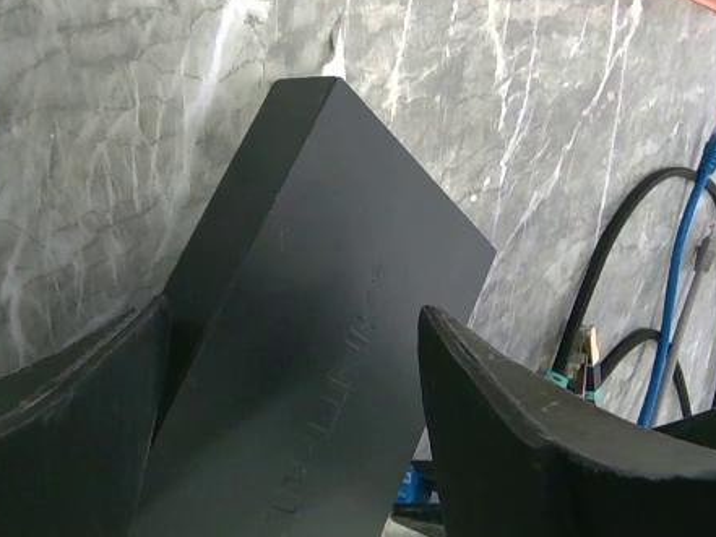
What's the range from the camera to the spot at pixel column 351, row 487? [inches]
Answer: 7.4 in
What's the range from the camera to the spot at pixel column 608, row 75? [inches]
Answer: 13.1 in
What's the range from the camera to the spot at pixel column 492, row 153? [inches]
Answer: 10.4 in
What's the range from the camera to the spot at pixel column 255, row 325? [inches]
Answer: 6.0 in
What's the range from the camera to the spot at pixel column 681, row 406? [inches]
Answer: 20.2 in
